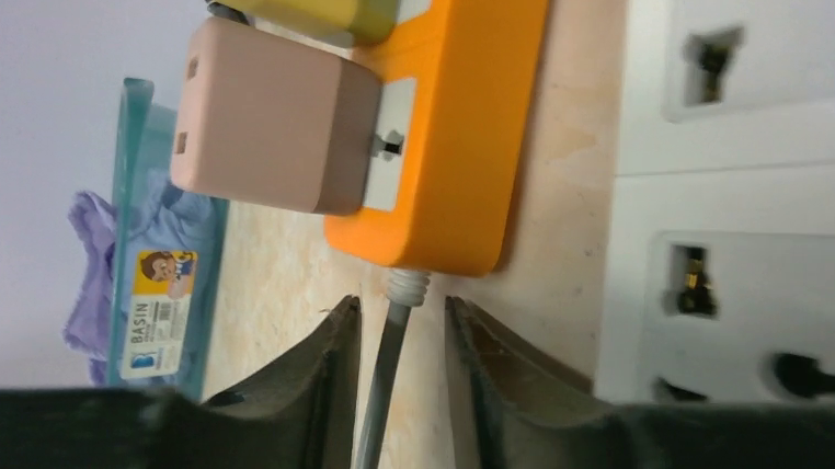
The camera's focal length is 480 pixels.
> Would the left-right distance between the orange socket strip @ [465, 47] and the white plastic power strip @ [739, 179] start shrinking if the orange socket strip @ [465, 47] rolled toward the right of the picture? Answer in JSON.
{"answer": "yes"}
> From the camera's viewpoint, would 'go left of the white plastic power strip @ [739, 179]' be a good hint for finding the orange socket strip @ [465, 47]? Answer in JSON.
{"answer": "yes"}
